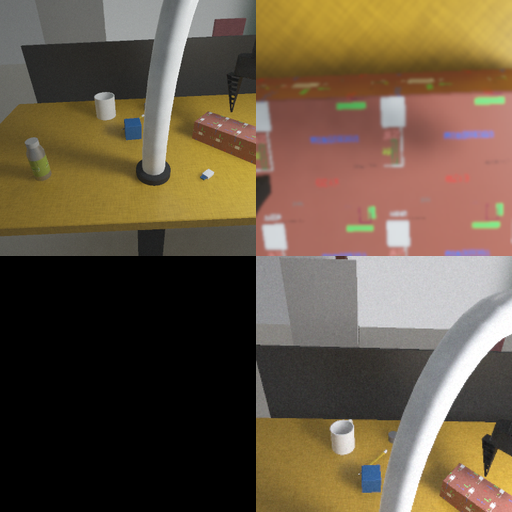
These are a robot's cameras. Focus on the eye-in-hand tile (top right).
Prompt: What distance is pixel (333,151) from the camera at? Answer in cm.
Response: 17.2 cm.

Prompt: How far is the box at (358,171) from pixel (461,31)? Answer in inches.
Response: Estimated: 3.9 in.

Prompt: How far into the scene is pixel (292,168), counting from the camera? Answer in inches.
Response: Looks like 6.9 in.

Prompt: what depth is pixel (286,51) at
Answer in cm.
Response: Somewhere near 22.6 cm.

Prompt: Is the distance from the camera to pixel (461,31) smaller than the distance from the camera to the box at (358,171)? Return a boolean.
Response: false

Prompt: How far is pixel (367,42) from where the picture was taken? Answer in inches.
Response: I'd say 8.8 in.

